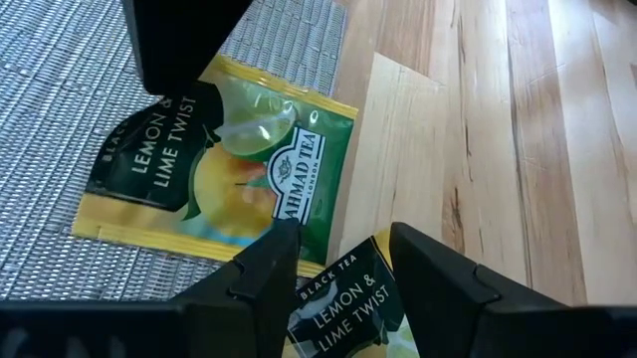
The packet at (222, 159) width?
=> roughly 2.6 inches
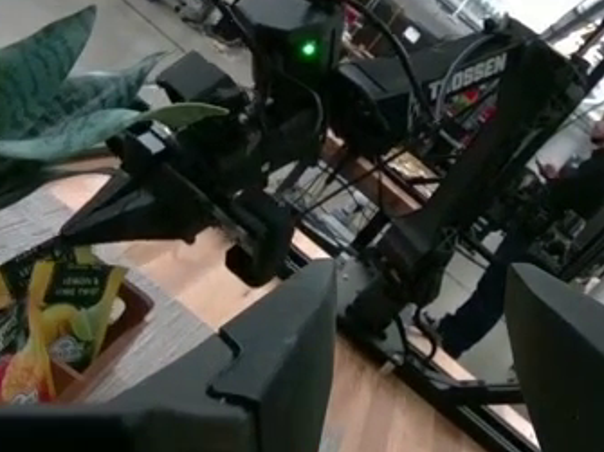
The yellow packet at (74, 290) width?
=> roughly 2.1 inches
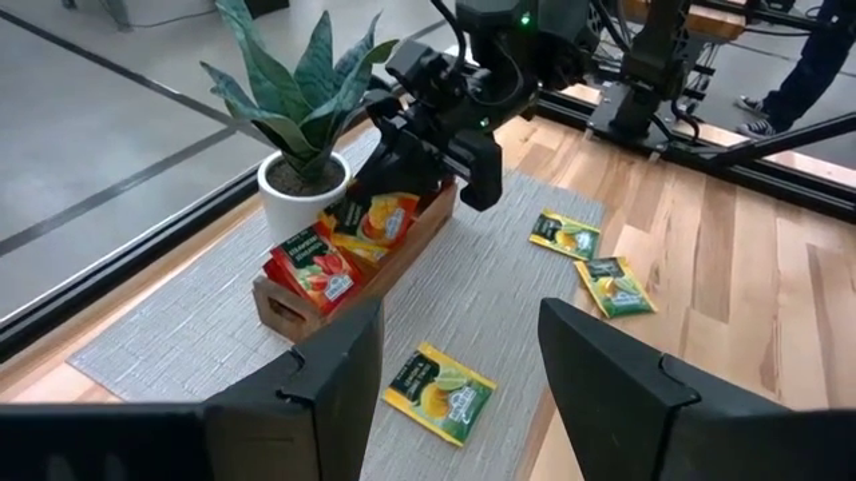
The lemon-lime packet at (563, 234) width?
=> roughly 3.0 inches
